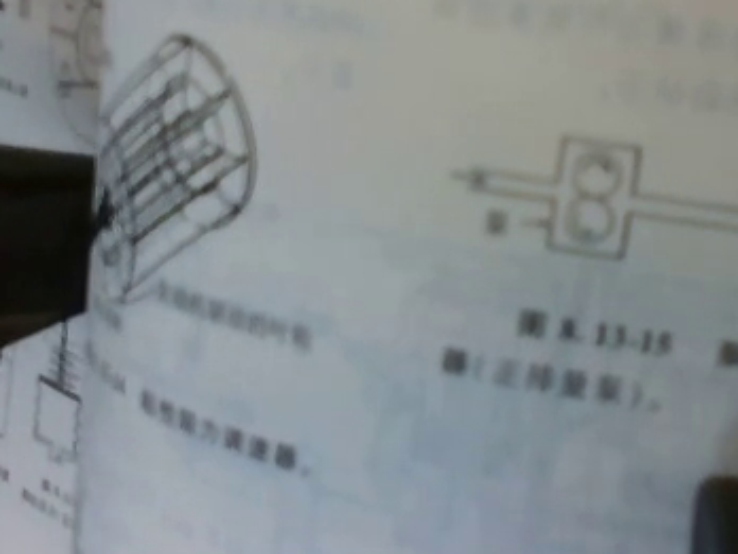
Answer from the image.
From the lens, the printed page seen at (603, 119) is about 4.9 inches away.
The printed page seen at (603, 119) lies at a distance from the spot at (289, 56) of about 1.4 inches.
The camera is separated from the spot at (289, 56) by 5.4 inches.
The actual distance between the spot at (501, 272) and the spot at (643, 60) is close to 1.0 inches.
As the crow flies, the spot at (374, 374) to the spot at (376, 20) is 1.5 inches.
The camera sees the spot at (374, 374) at a depth of 5.5 inches.
The distance from the spot at (336, 62) to the spot at (359, 257) is 0.8 inches.
